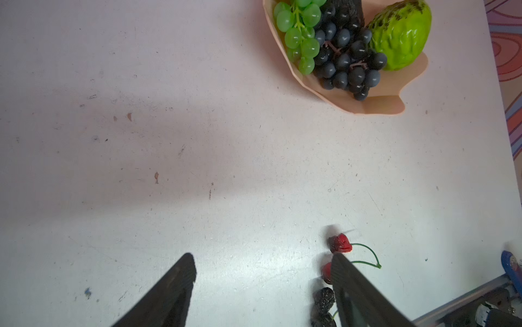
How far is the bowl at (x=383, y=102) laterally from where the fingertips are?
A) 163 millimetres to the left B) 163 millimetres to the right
B
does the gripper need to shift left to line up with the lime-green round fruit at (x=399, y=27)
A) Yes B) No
B
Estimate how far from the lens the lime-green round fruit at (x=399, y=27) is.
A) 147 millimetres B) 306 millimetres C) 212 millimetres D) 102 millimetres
C
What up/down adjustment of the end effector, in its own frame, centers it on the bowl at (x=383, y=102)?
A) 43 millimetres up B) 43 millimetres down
A
